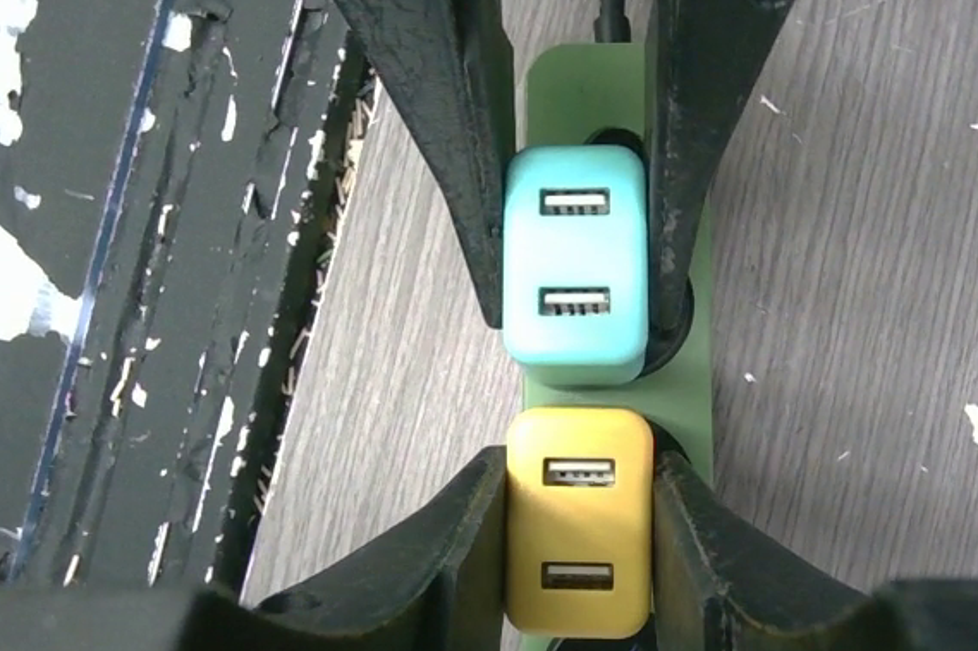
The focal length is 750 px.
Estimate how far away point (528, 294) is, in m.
0.130
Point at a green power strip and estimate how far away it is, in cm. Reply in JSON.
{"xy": [588, 76], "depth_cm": 18.4}
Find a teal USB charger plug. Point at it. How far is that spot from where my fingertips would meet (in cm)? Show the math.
Where the fingertips would meet: pixel (577, 467), depth: about 14.9 cm
Teal USB charger plug: pixel (573, 243), depth: about 13.1 cm
Forward = object depth - fingertip depth = 13.1 - 14.9 = -1.8 cm
Right of the fingertips: about 0.0 cm
Down from the fingertips: about -4.2 cm
Straight-line distance = sqrt(forward^2 + right^2 + down^2) = sqrt((-1.8)^2 + 0.0^2 + (-4.2)^2) = 4.6 cm
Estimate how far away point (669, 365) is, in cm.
17.7
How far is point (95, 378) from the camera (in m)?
0.223
